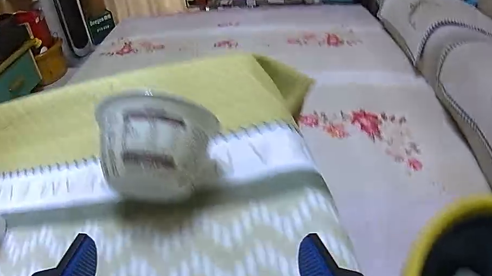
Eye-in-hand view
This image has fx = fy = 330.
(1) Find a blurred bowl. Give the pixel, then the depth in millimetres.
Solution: (157, 148), 201 mm
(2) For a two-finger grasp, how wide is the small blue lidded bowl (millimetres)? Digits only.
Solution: no small blue lidded bowl visible
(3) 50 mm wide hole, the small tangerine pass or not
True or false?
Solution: can't see any small tangerine
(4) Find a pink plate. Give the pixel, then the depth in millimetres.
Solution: no pink plate in view
